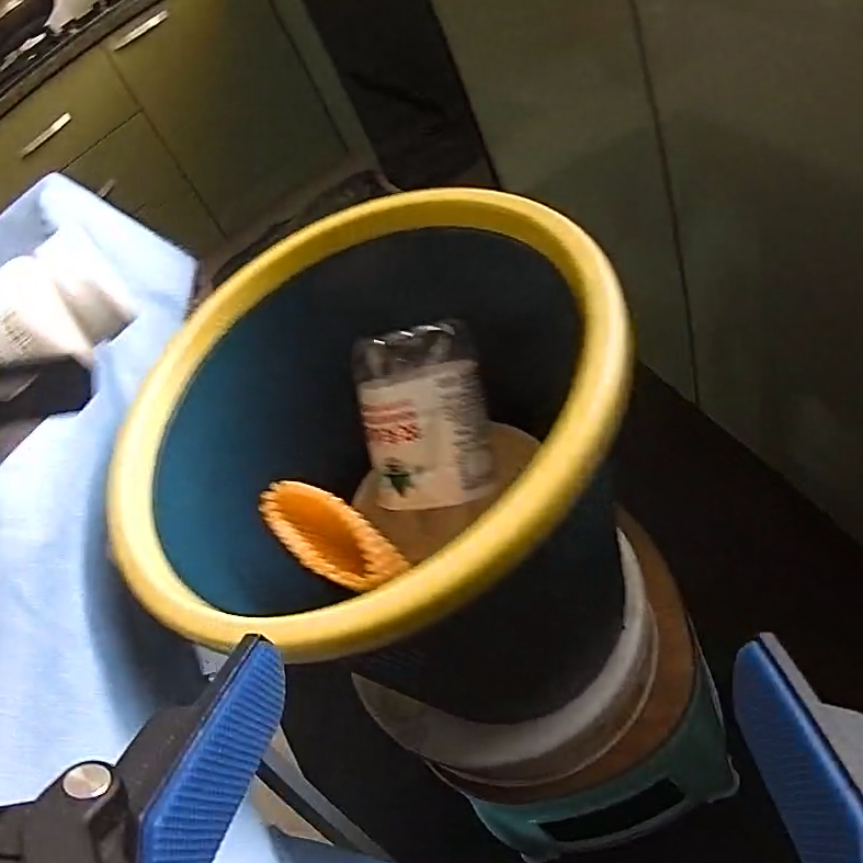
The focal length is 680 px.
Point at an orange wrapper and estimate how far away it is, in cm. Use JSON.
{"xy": [329, 537], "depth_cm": 28.8}
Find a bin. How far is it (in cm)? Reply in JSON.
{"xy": [208, 455], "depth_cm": 31.9}
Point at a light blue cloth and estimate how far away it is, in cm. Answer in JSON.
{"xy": [0, 587], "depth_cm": 20.3}
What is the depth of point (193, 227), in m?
1.516
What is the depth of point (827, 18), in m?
0.309
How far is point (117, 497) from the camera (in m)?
0.260
